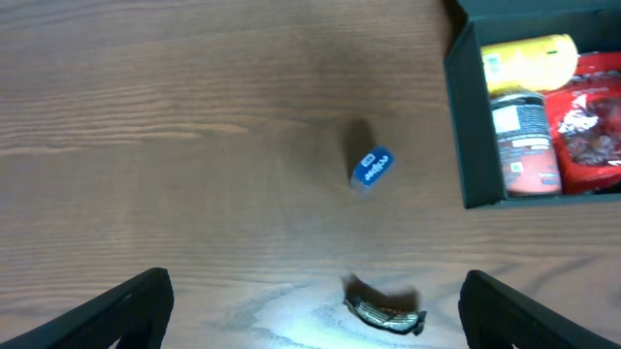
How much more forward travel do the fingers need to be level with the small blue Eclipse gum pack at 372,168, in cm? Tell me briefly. Close to 18.9cm.
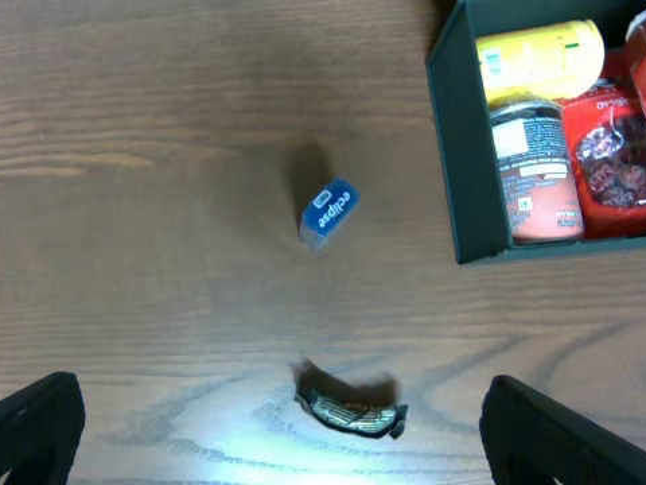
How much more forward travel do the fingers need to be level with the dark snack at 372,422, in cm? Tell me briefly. Close to 14.9cm.
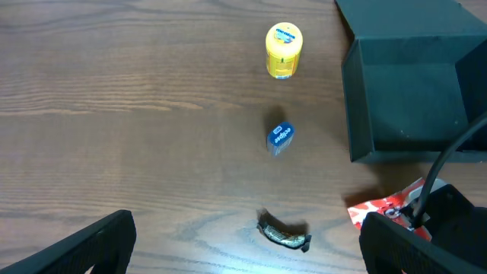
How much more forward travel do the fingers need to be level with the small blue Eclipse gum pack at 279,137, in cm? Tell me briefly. Close to 24.2cm.
